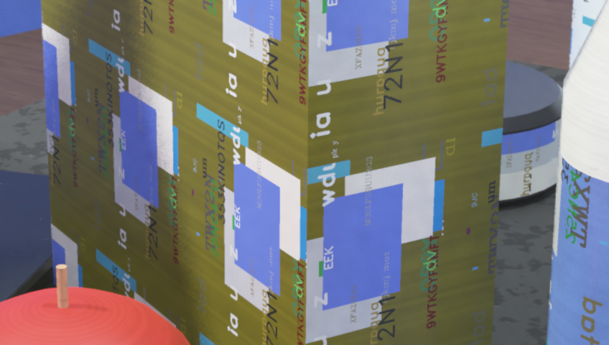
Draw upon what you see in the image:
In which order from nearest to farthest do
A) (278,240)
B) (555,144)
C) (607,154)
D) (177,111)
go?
(607,154) < (278,240) < (177,111) < (555,144)

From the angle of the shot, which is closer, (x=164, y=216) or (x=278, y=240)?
(x=278, y=240)

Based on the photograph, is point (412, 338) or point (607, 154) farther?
point (412, 338)

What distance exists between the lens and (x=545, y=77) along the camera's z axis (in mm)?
691

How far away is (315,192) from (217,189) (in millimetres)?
47

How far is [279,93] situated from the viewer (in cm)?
43.9

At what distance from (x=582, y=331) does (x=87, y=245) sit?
18.6cm

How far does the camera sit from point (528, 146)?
651mm

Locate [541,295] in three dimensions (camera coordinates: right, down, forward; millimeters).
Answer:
(78, 40, 590)

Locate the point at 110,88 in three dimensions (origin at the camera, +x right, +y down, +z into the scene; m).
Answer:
(-0.057, -0.025, 0.525)

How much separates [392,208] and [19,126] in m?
0.32

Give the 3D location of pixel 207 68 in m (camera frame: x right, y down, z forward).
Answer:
(-0.025, -0.027, 0.469)

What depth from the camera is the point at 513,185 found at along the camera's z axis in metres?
0.65

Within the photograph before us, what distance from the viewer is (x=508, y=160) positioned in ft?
2.13

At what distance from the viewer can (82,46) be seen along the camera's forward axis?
0.54 metres

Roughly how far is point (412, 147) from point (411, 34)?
3.0 centimetres

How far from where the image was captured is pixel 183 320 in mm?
511

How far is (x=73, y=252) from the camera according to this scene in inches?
22.56

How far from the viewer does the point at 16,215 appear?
62.8 cm

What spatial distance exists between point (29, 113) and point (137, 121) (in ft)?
0.81

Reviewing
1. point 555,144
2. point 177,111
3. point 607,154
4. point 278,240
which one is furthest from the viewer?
point 555,144

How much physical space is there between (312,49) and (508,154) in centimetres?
23.6
